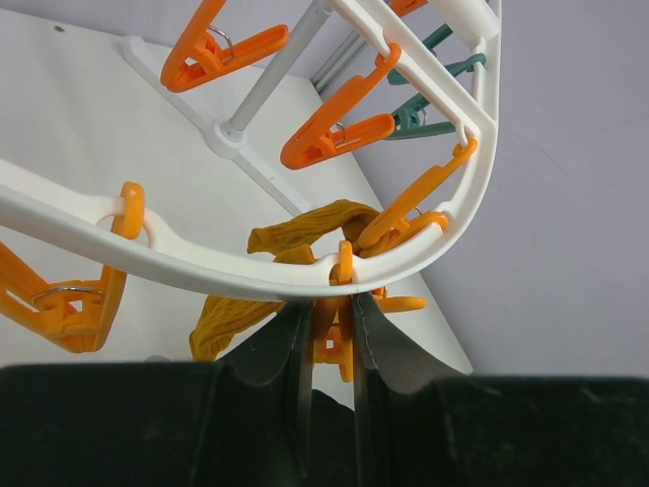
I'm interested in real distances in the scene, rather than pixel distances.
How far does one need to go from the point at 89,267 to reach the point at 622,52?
2.426 feet

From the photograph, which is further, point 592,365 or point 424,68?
point 592,365

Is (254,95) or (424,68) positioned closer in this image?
(424,68)

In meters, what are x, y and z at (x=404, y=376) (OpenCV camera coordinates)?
(0.013, 0.023, 0.070)

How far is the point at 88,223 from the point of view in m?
0.085

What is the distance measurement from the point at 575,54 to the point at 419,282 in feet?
1.490

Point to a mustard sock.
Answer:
(295, 233)

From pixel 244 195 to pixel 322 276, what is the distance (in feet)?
1.565

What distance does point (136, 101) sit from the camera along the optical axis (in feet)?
1.728

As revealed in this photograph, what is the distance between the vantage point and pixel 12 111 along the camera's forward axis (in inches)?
16.19

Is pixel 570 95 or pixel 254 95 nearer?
pixel 254 95

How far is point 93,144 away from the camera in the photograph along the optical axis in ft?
1.492

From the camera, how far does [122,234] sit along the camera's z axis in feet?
0.299

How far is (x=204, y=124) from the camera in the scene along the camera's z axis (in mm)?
576

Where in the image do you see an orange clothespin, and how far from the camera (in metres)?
[333, 350], 0.140 metres

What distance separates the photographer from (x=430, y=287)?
2.649 ft

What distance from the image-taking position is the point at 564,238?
0.641 m

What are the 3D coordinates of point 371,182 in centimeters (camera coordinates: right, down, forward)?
(9.1, -13.5, 86.3)

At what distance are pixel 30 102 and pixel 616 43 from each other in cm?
76.1
